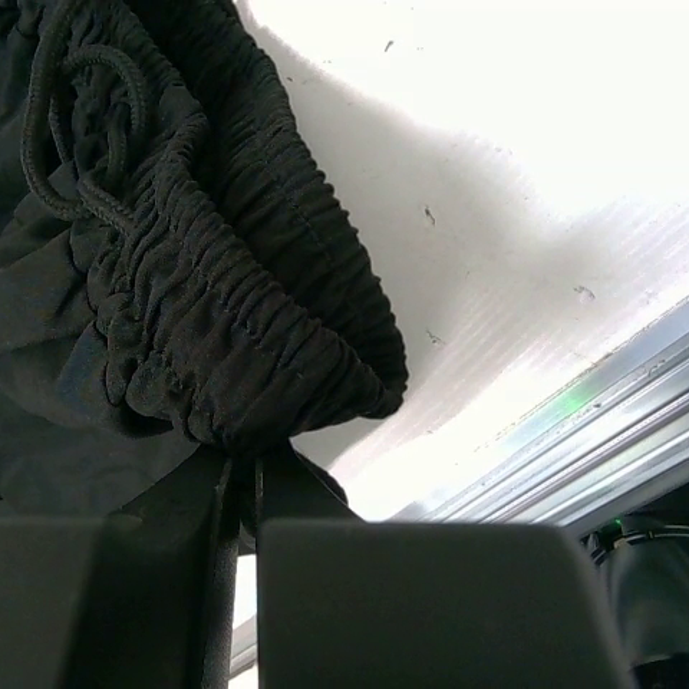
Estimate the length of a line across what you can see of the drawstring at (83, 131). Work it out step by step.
Physical span ≈ 5.6 cm
Edges: (70, 219), (97, 45)
Apparent span = sqrt((97 - 70)^2 + (219 - 45)^2) = 176 px
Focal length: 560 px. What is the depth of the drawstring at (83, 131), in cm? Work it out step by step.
Depth = focal length * physical span / apparent span = 560 * 5.6 / 176 = 17.8 cm
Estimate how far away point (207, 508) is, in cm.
8.2
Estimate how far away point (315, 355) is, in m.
0.120
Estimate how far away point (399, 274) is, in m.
0.214
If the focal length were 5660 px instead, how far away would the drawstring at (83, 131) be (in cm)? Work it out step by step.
Depth = focal length * physical span / apparent span = 5660 * 5.6 / 176 = 180.1 cm
